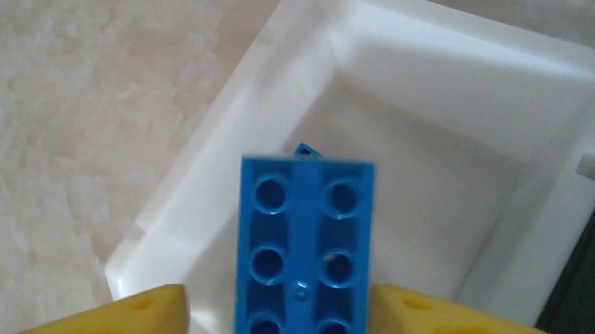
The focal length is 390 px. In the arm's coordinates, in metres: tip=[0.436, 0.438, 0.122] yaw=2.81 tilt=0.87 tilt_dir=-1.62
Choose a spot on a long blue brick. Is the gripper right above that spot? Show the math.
Long blue brick: pixel (302, 261)
Going straight down, the gripper lands at: (278, 304)
Gap right in the image ≈ 0.008 m
Gap up in the image ≈ 0.009 m
Image right, in the arm's axes = (cos(yaw), sin(yaw)) = (cos(2.81), sin(2.81)) = (-0.946, 0.326)
Image up, in the arm's axes = (-sin(yaw), cos(yaw)) = (-0.326, -0.946)
Move = gap right × image right + gap up × image up = 0.008 × (-0.946, 0.326) + 0.009 × (-0.326, -0.946) = (-0.011, -0.006) m
New position = tip + move = (0.436, 0.438) + (-0.011, -0.006) = (0.425, 0.432) m
Distance to move = √((-0.011)² + (-0.006)²) = 0.013 m
Lined up (within 0.02 m)? 0.013 < 0.02, so yes
